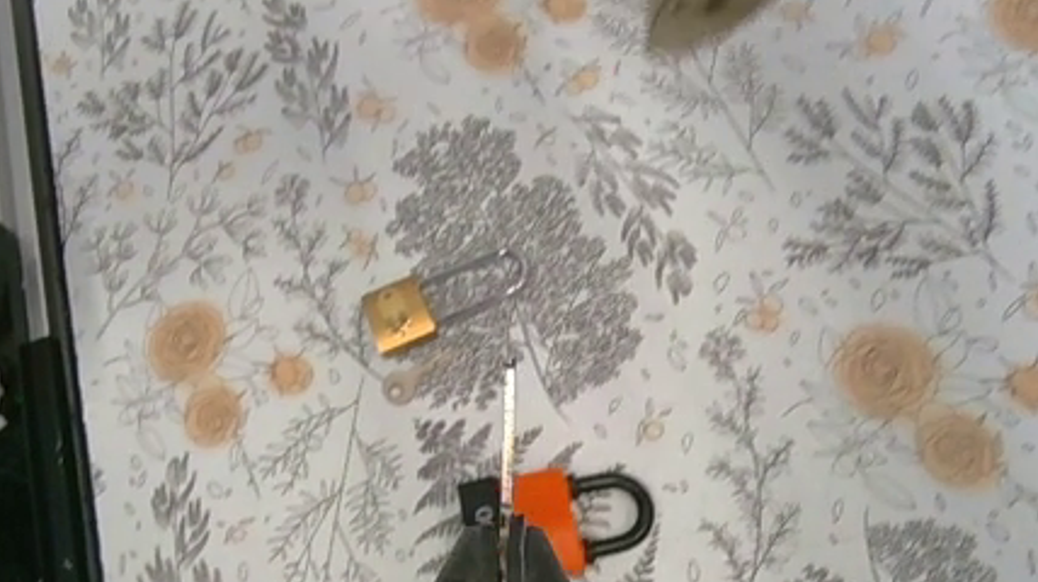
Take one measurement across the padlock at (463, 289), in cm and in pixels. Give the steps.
True span ≈ 7.1 cm
Edges: (372, 326), (523, 266)
Apparent span = √((523 - 372)² + (326 - 266)²) = 162 px
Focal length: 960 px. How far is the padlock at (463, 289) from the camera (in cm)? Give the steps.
Distance from the camera = focal length · true span / apparent span = 960 · 7.1 / 162 = 42.1 cm
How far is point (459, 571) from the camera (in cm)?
12.3
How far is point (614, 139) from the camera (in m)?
0.429
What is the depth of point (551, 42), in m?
0.452
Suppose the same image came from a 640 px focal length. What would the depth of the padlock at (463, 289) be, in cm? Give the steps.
Distance from the camera = focal length · true span / apparent span = 640 · 7.1 / 162 = 28.0 cm
